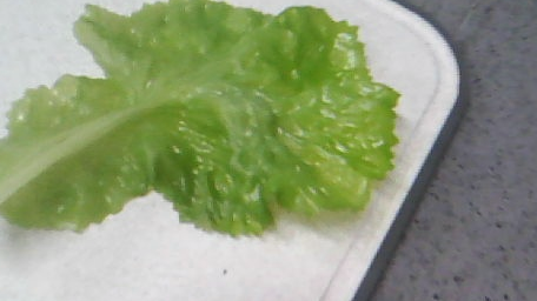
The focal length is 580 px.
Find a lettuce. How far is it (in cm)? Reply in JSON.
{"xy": [242, 113], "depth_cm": 21.5}
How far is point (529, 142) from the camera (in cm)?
27.7
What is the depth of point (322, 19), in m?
0.251
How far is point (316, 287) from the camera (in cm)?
21.9
